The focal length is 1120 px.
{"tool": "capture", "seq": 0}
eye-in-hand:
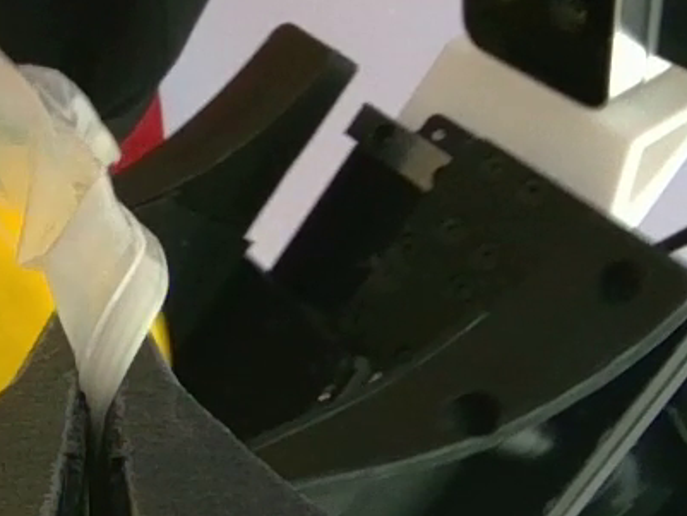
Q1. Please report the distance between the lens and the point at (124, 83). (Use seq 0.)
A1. 47.7 cm.

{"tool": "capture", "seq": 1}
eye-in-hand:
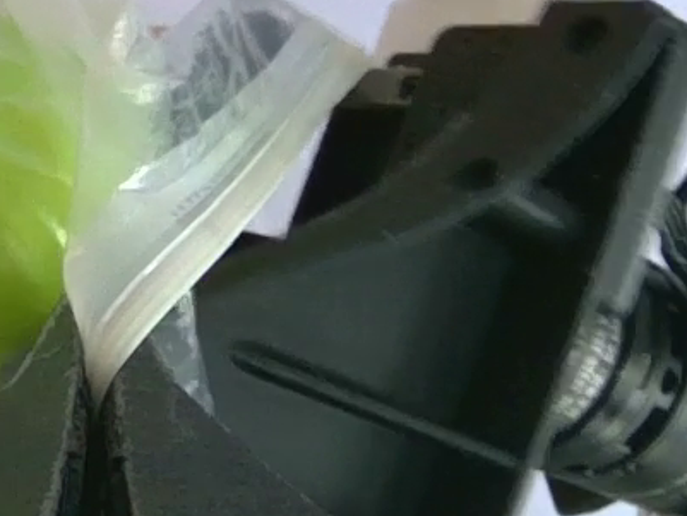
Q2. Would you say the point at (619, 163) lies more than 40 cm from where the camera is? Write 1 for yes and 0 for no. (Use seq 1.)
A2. 0

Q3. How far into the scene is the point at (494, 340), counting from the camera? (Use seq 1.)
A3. Maybe 18.9 cm.

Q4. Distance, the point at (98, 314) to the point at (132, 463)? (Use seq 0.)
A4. I'd say 4.2 cm.

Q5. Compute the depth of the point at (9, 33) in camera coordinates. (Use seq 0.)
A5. The point at (9, 33) sits about 44.3 cm away.

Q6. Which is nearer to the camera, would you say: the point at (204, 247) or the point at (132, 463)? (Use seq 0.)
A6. The nearer one is the point at (132, 463).

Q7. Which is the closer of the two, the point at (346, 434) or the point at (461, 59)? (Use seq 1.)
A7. The point at (346, 434) is closer.

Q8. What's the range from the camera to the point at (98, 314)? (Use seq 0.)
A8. It's about 12.8 cm away.

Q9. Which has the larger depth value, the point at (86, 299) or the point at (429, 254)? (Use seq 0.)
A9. The point at (429, 254).

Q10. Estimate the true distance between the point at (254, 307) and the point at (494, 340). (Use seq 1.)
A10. Approximately 4.4 cm.

